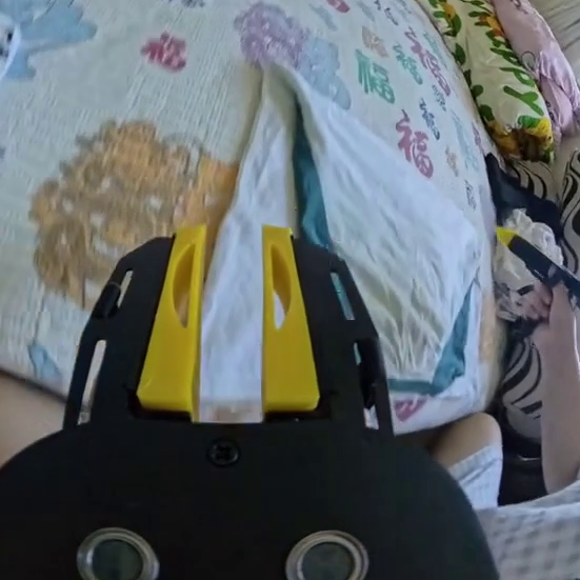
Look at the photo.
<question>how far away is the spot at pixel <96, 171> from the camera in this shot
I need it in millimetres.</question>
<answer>175 millimetres from the camera.</answer>
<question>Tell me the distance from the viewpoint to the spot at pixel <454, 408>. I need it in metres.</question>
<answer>0.521 metres.</answer>
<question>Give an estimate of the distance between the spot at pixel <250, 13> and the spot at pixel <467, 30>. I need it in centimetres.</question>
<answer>Estimated: 123.8 centimetres.</answer>
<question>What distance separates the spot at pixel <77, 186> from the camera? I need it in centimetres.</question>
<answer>Estimated at 16.6 centimetres.</answer>
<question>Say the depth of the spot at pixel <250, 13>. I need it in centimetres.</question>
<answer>26.2 centimetres or so.</answer>
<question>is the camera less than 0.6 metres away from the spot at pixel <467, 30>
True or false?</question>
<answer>false</answer>
